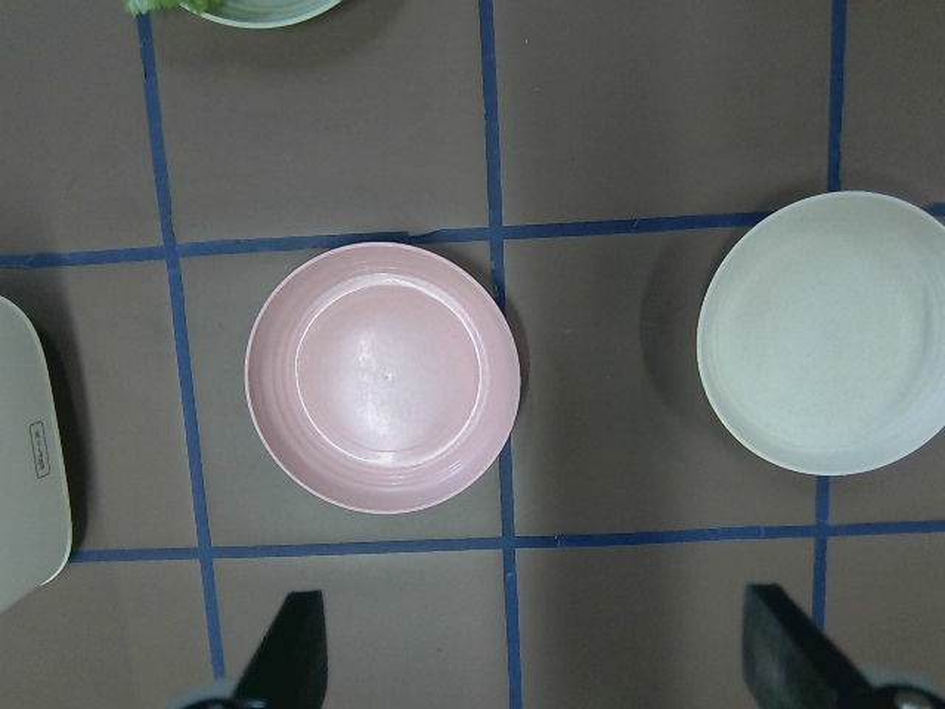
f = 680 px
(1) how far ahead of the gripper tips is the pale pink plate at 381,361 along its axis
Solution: Around 36.5 cm
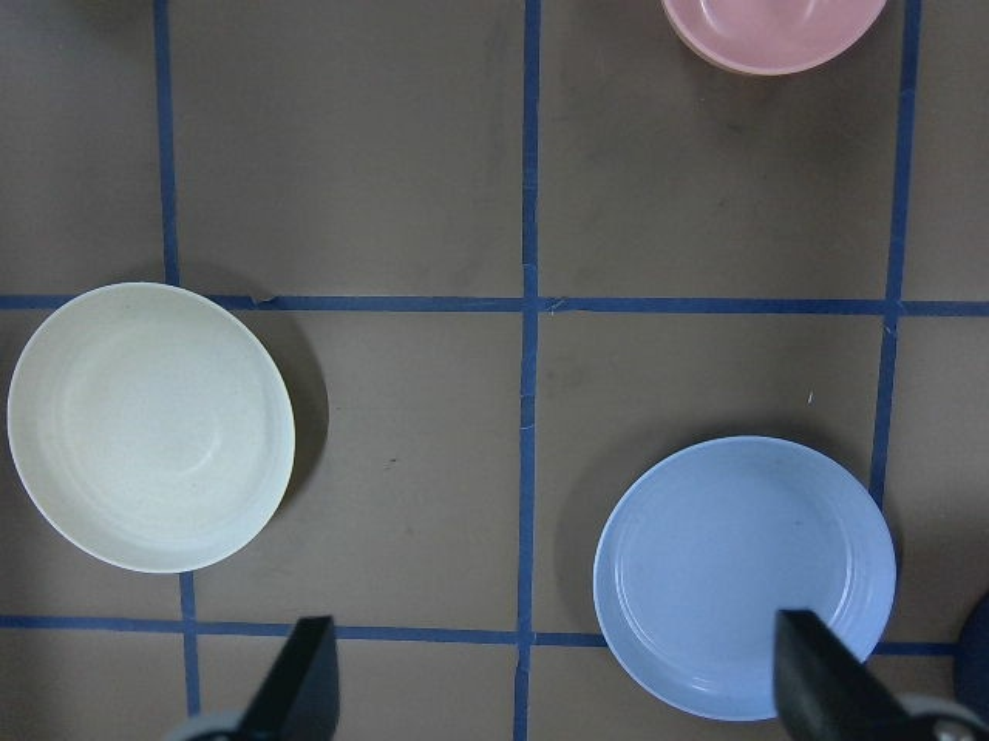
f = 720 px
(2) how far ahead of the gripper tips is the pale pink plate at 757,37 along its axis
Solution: Around 31.6 cm
